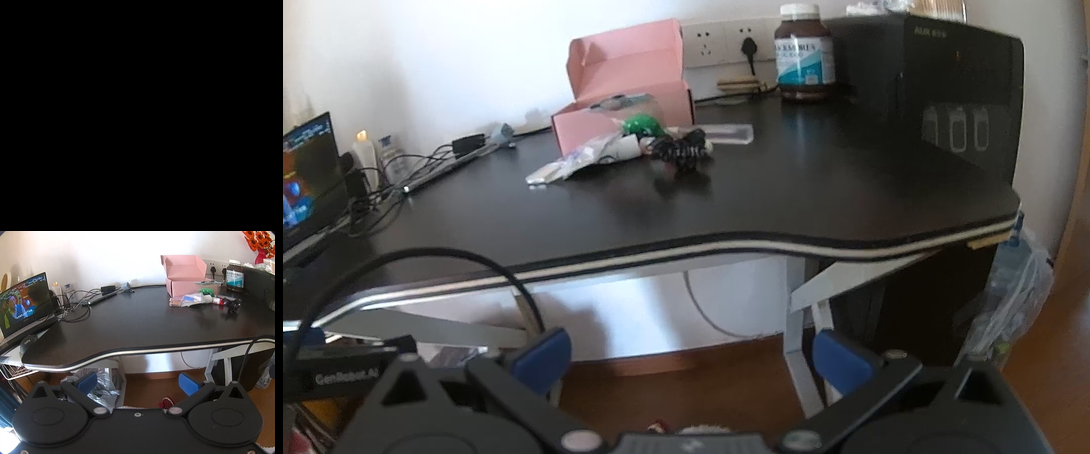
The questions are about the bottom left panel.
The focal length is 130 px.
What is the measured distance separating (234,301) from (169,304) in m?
0.185

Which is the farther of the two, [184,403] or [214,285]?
[214,285]

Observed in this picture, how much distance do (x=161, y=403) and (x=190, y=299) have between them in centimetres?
76.4

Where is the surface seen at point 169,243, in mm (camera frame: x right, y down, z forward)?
(173, -540, 527)

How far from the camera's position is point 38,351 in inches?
8.76

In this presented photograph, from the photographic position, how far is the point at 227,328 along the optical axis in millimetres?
203

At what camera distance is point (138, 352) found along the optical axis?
0.194m

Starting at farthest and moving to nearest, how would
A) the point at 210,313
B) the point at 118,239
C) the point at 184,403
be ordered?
the point at 118,239 → the point at 210,313 → the point at 184,403

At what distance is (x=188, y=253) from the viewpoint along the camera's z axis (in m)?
0.545

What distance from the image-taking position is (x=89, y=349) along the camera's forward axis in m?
0.202

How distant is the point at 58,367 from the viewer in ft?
0.572

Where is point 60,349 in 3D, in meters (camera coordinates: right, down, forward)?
(-0.149, 0.013, 0.214)

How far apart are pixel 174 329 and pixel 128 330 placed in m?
0.084

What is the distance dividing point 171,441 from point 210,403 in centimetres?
3.5

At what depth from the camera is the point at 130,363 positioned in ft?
3.302

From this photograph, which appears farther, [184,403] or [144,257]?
[144,257]

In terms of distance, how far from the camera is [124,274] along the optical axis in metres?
0.645

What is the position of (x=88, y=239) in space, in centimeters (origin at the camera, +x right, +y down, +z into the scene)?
(-29.0, -60.2, 52.3)

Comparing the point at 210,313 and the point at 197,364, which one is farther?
the point at 197,364

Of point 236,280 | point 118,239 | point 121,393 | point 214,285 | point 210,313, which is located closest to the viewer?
point 210,313

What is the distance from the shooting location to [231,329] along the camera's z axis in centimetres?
19.9

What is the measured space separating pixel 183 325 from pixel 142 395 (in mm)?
830

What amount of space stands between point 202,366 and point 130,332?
0.962 m
